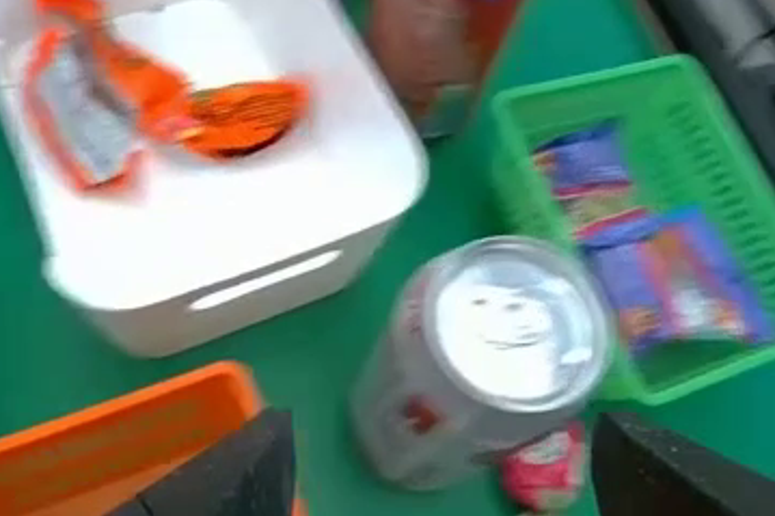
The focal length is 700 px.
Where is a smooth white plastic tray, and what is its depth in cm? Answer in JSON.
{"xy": [188, 255], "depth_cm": 31.7}
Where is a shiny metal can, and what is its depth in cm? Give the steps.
Position in the image: (486, 365)
Edge pixels: (425, 269), (520, 443)
Size in pixels = √((520 - 425)² + (443 - 269)²) = 198 px
Actual size ≈ 5.7 cm
Depth = focal length · actual size / size in pixels = 700 · 5.7 / 198 = 20.2 cm
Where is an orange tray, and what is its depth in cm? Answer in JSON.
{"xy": [11, 495], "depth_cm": 24.9}
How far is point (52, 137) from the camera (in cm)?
30.8
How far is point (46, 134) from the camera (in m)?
0.309
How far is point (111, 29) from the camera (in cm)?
34.8
